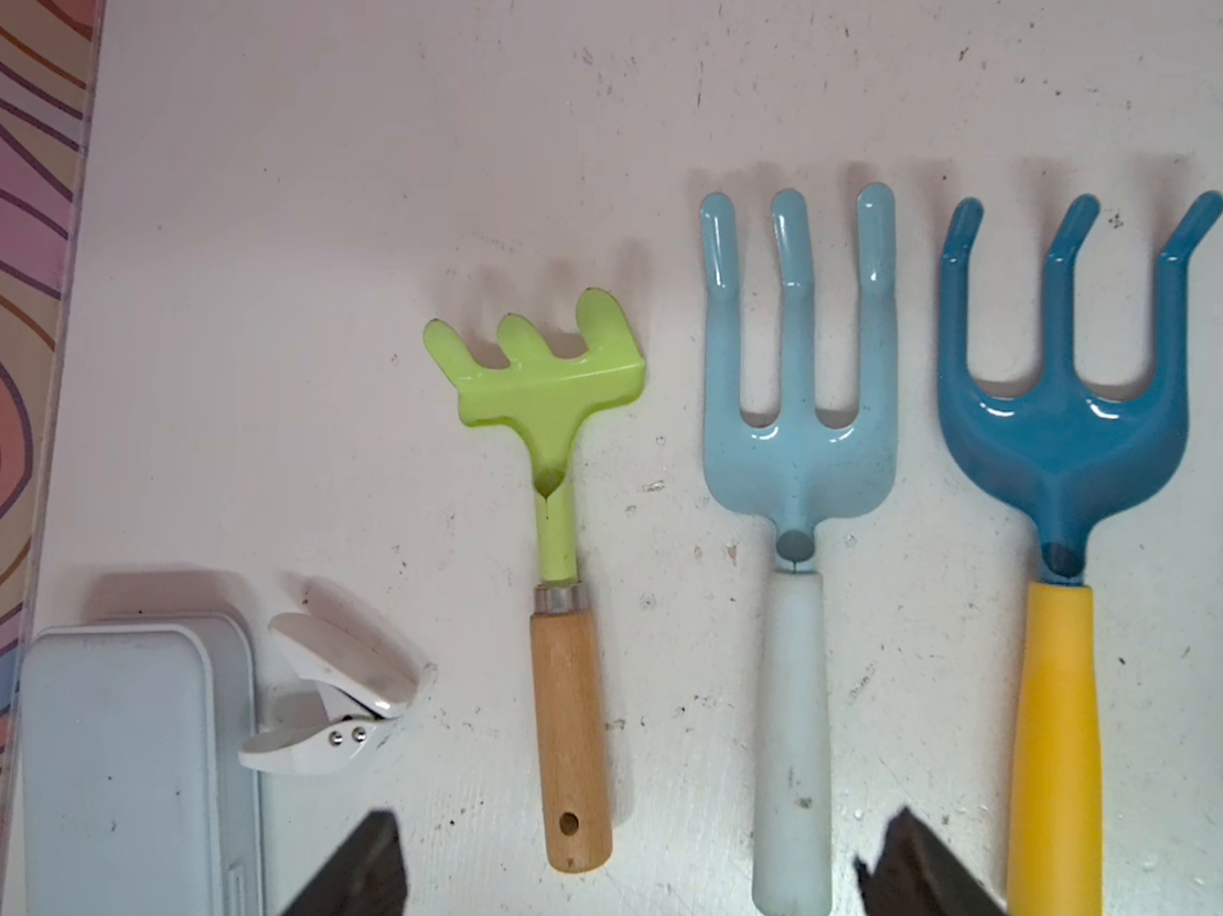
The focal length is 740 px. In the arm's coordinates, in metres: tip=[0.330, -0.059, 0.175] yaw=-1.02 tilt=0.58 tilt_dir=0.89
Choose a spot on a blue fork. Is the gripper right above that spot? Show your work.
Blue fork: pixel (796, 470)
Where the gripper would land: (735, 630)
Gap right in the image ≈ 0.022 m
Gap up in the image ≈ 0.052 m
Image right, in the arm's axes = (cos(yaw), sin(yaw)) = (cos(-1.02), sin(-1.02)) = (0.523, -0.852)
Image up, in the arm's axes = (-sin(yaw), cos(yaw)) = (0.852, 0.523)
Move = gap right * image right + gap up * image up = 0.022 * (0.523, -0.852) + 0.052 * (0.852, 0.523) = (0.056, 0.008) m
Target = tip + move = (0.330, -0.059) + (0.056, 0.008) = (0.386, -0.051) m
Distance to move = sqrt(0.056^2 + 0.008^2) = 0.057 m
Lined up (within 0.02 m)? 0.057 >= 0.02, so no
